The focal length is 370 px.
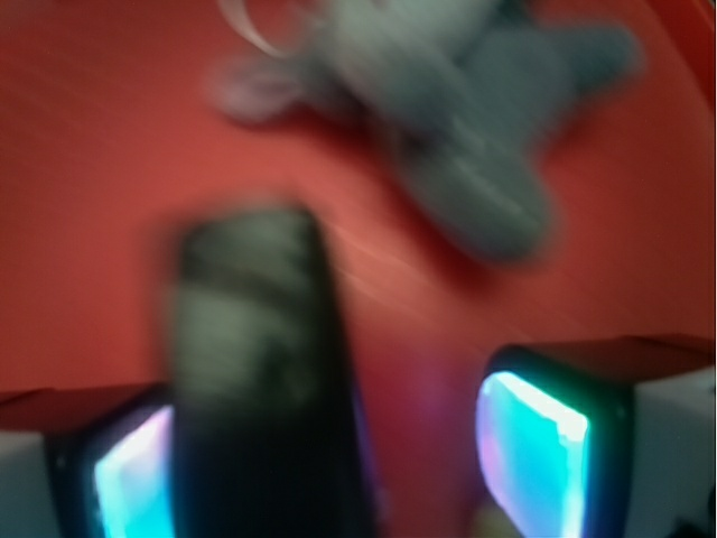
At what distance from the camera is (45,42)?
0.321 feet

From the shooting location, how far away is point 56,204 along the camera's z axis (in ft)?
0.297

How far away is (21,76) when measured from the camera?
0.096m

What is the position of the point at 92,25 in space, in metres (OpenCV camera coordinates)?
(-0.073, -0.073, 0.099)

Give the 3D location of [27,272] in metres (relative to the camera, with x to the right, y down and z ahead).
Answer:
(-0.079, 0.000, 0.088)

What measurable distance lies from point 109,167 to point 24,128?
0.031 m

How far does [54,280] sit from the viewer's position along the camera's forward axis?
3.43 inches

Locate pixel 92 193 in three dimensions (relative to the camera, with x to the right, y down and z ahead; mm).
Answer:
(-63, -21, 91)

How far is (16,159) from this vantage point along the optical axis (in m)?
0.092

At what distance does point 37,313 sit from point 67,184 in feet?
0.110

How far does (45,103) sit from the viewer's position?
0.095m

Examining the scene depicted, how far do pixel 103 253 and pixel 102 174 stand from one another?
2.1cm

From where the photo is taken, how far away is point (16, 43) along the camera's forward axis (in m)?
0.097

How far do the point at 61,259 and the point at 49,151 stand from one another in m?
0.031

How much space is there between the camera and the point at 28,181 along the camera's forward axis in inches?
3.60

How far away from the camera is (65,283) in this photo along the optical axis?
0.087 m
